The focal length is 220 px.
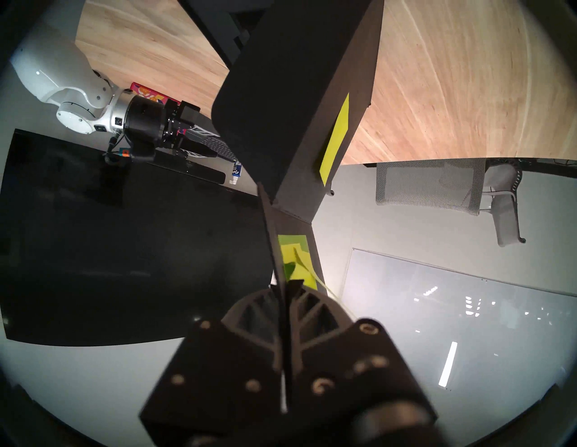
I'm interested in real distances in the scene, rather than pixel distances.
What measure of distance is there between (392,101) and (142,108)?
559mm

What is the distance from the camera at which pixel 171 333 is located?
119.4 cm

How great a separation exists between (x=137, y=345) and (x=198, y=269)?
59.6 centimetres

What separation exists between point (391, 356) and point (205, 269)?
4.520 feet

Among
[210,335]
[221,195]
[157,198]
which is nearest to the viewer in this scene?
[210,335]

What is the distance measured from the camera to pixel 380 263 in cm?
255.2

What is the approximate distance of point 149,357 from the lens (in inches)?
47.37

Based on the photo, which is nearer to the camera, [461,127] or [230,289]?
[461,127]

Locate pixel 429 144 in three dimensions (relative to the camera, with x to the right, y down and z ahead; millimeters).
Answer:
(481, -259, 688)

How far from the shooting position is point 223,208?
4.434ft

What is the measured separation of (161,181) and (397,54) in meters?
1.118

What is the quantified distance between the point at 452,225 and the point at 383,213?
2.483 ft

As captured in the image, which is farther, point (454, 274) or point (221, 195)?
point (454, 274)

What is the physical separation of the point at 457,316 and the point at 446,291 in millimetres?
268

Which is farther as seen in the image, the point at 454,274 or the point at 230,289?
the point at 454,274

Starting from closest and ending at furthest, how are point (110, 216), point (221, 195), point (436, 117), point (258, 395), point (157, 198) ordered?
point (258, 395) < point (436, 117) < point (110, 216) < point (157, 198) < point (221, 195)

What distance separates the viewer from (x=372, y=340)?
7.0cm

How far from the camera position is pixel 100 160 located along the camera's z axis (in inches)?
34.16

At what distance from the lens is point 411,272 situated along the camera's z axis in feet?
7.547

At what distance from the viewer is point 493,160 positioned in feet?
3.714

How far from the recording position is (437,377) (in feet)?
6.232

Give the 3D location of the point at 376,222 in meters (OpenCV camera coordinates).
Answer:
(1.097, 0.011, 2.654)

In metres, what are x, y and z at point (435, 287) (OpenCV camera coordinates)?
(1.541, 0.688, 2.111)
